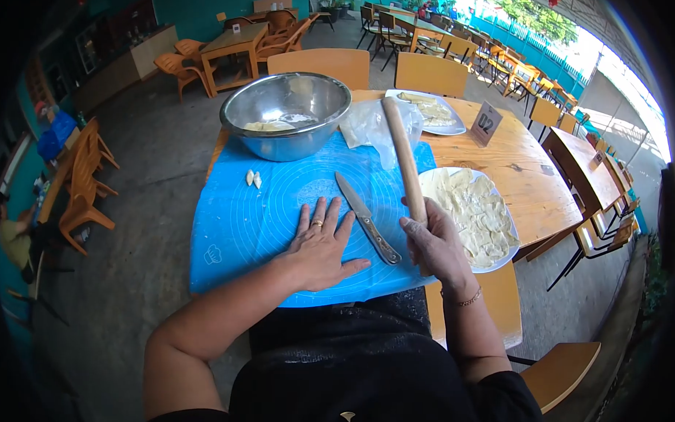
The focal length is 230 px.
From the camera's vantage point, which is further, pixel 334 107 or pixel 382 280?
pixel 334 107

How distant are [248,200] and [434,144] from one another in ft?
1.489

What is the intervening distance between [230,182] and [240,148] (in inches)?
3.91

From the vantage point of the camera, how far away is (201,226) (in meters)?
0.362

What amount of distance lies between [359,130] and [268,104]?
0.258 m

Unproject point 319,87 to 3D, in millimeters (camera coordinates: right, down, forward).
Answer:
(-38, -262, 424)

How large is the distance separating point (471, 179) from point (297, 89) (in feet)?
1.436

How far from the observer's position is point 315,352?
0.818 ft

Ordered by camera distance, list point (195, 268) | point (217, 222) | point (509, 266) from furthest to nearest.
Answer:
point (509, 266) > point (217, 222) > point (195, 268)

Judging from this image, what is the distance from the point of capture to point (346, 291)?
328mm

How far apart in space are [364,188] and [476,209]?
24.6 centimetres

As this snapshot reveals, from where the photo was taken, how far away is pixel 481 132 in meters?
0.531

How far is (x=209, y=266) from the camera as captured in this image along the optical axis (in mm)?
327

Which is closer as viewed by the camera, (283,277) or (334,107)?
(283,277)

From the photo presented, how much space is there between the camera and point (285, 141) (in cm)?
41.9

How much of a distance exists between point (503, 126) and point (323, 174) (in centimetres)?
74.9

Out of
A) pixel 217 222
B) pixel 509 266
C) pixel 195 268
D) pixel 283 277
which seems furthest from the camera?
pixel 509 266

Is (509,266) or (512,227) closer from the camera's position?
(512,227)

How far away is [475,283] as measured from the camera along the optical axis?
253 mm

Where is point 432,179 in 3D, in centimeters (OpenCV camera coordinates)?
(19.6, -6.6, 43.0)

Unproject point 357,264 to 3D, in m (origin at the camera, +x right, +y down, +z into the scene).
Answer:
(0.030, 0.080, 0.329)

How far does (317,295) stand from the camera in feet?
1.042

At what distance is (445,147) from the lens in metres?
0.515
